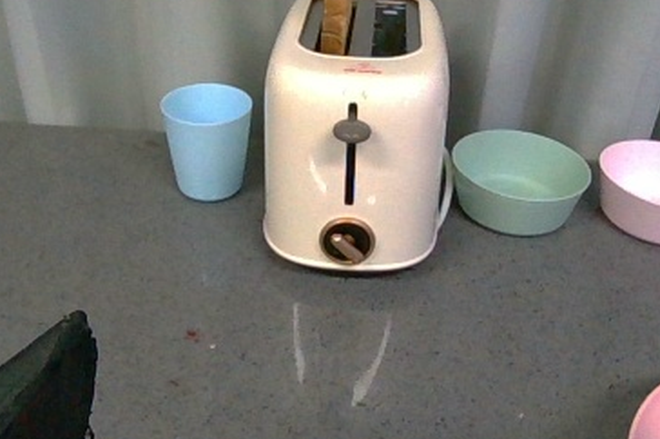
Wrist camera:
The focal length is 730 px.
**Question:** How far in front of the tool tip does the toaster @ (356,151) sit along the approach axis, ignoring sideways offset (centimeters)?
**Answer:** 35.7 cm

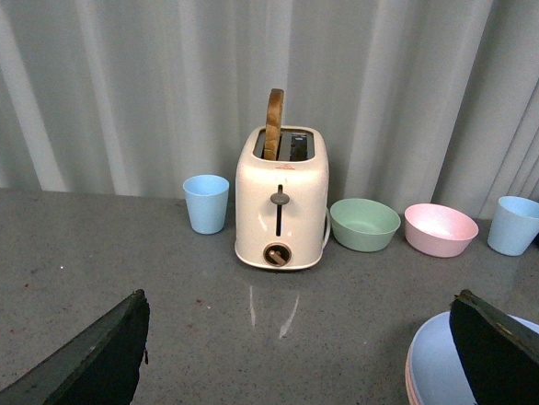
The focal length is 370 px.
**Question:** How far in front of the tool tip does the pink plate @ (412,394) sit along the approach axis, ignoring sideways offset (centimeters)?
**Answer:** 12.9 cm

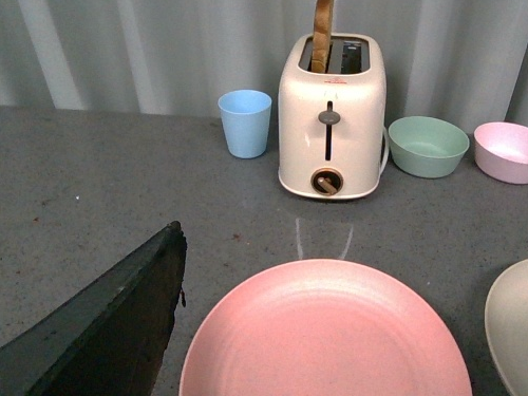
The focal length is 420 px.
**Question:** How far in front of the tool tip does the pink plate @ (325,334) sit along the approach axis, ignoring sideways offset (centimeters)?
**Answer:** 18.1 cm

